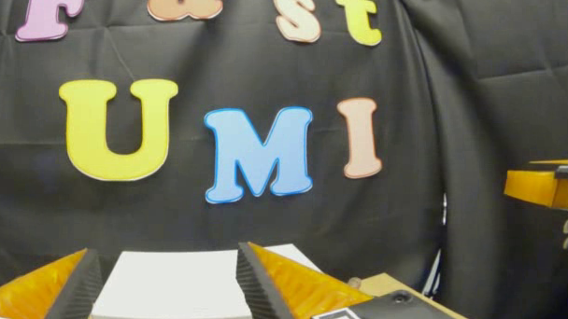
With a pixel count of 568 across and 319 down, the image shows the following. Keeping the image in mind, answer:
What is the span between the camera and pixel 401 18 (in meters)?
1.27

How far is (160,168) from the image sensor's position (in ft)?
2.60

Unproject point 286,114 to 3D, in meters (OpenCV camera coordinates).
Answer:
(0.010, -0.165, 0.979)

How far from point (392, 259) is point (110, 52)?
4.404 ft

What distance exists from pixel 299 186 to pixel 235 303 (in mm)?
562

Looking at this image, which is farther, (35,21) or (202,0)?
(202,0)

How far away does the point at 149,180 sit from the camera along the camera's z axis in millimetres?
775

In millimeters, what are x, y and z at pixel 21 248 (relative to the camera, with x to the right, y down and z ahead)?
(-686, 335, 567)

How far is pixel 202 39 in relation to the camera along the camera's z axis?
2.860 feet

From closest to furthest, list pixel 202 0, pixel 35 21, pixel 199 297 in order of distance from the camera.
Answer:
pixel 199 297, pixel 35 21, pixel 202 0

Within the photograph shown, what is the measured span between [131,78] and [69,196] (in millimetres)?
441

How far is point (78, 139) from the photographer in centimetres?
67.1

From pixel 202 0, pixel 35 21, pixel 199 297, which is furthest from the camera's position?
pixel 202 0

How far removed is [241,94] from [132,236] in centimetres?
59.2

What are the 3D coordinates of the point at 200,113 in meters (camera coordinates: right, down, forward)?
(-0.248, -0.157, 0.856)

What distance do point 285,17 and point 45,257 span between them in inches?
48.64

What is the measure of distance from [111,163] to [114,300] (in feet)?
1.53

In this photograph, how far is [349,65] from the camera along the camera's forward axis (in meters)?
1.13

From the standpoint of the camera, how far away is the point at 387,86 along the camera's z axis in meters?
1.18

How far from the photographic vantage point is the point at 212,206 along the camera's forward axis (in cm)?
86.3

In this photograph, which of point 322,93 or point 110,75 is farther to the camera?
point 322,93

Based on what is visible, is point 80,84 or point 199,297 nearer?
point 199,297

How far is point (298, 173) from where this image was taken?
3.233 ft
